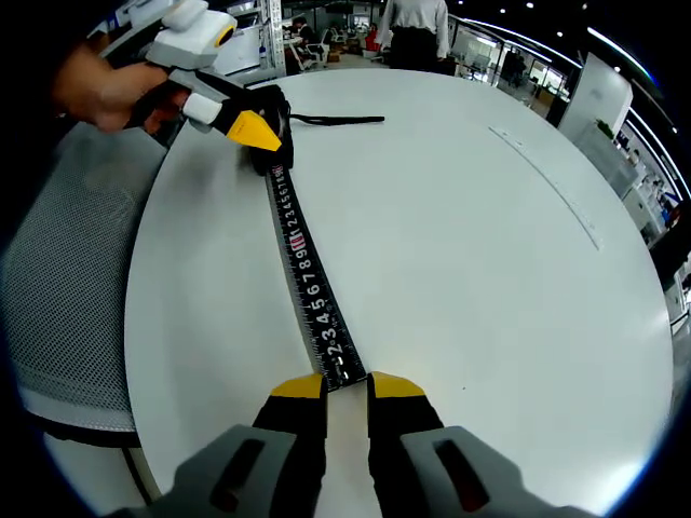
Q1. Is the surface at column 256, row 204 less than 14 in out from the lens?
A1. Yes.

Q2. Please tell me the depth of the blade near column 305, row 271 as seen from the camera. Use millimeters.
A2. 149 mm.

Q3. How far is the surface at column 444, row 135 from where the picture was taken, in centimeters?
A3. 26.6 cm.

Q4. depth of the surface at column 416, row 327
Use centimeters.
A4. 14.0 cm.

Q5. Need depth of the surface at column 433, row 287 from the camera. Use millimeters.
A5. 153 mm.

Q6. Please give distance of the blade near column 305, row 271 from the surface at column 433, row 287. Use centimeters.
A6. 9.0 cm.

